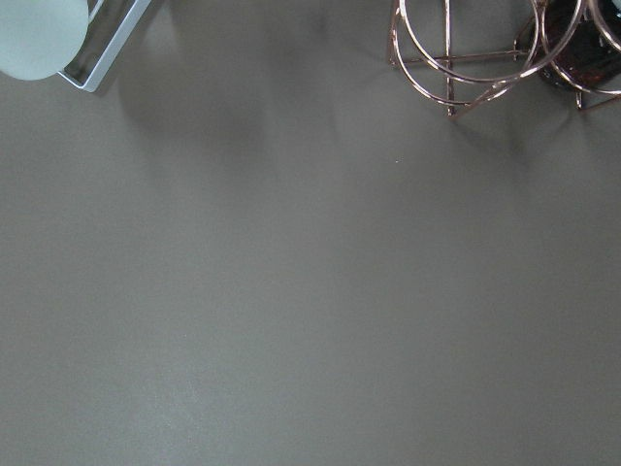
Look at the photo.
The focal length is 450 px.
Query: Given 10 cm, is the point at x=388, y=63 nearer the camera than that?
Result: no
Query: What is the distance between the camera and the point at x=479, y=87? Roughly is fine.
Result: about 33 cm
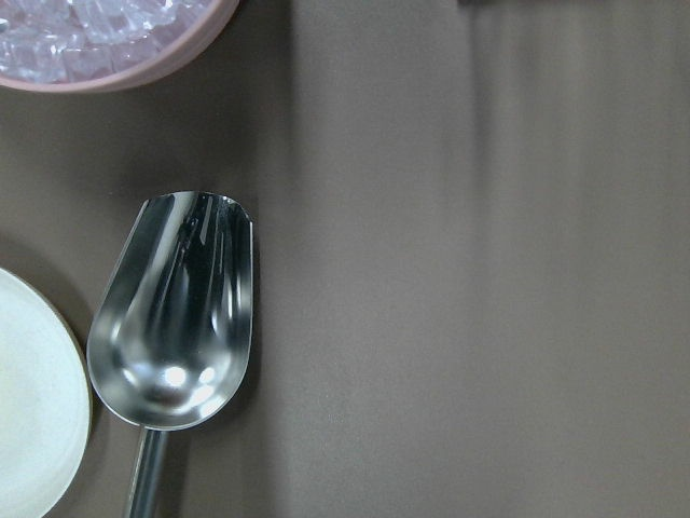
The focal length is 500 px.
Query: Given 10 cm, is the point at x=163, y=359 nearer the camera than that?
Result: no
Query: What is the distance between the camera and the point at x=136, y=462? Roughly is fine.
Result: about 33 cm
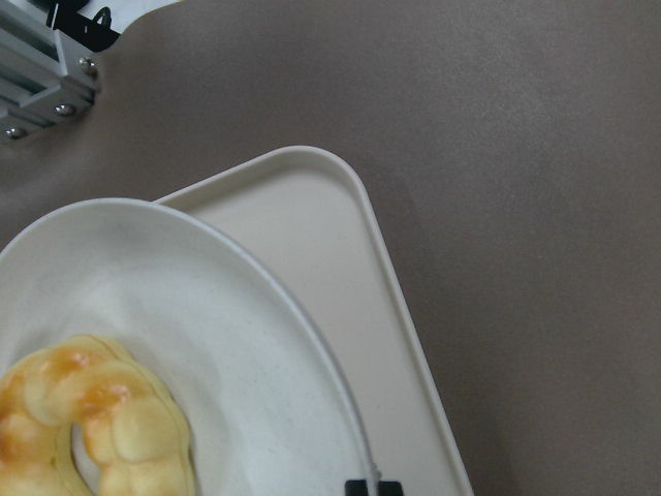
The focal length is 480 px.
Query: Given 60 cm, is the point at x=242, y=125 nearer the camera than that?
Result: yes
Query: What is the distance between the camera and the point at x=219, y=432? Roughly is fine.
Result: about 18 cm
